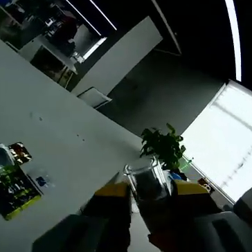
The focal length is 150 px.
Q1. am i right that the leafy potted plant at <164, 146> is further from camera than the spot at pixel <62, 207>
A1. yes

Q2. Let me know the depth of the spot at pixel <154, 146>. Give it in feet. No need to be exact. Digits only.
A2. 3

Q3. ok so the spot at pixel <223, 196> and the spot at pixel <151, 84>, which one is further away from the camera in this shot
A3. spot at pixel <151, 84>

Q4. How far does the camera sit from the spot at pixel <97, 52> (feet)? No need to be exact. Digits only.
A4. 9

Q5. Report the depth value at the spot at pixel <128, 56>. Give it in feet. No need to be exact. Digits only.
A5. 9

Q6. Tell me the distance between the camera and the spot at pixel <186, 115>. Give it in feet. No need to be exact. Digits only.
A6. 9

